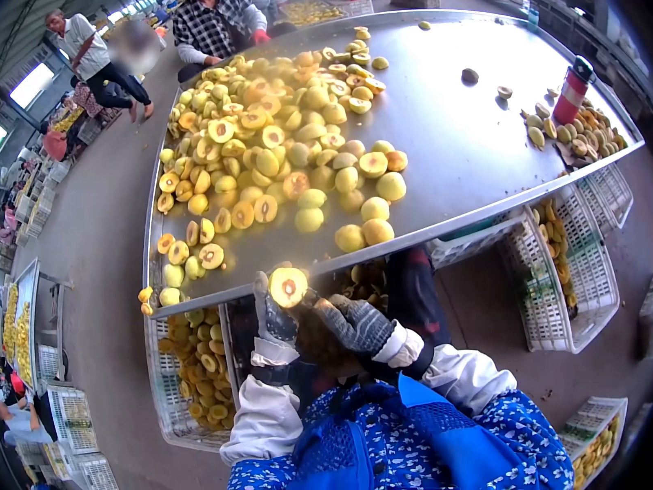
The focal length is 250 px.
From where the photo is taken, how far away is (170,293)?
0.52 meters

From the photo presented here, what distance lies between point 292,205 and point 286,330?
313 millimetres

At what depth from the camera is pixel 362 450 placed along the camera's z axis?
199 millimetres

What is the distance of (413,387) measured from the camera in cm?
27.0

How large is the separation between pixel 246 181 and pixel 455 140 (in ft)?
1.82

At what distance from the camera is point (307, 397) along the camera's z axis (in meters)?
0.45

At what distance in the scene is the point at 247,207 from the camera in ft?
1.78

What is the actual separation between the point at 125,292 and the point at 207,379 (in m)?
0.88

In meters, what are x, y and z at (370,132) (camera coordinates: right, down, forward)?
(0.122, -0.298, 0.616)

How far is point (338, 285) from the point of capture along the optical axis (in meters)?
0.67

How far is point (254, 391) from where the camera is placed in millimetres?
308

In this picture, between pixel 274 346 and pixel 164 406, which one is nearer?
pixel 274 346

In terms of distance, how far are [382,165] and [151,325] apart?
876 mm

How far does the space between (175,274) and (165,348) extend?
1.254 ft

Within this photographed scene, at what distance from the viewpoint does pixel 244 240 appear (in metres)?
0.57

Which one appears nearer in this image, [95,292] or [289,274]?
[289,274]

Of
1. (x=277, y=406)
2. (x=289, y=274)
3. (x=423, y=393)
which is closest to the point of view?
(x=423, y=393)

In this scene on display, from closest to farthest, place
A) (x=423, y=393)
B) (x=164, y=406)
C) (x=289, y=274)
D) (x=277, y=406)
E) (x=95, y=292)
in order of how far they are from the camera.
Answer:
1. (x=423, y=393)
2. (x=277, y=406)
3. (x=289, y=274)
4. (x=164, y=406)
5. (x=95, y=292)

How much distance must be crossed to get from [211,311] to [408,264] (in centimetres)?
59.2

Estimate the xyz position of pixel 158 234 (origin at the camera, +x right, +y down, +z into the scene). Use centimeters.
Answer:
(-47.9, -2.9, 60.2)

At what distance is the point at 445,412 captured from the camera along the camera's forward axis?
0.714 ft

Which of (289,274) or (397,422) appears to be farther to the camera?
(289,274)

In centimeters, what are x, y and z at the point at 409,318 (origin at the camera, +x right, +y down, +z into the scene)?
(15.3, 13.4, 43.0)
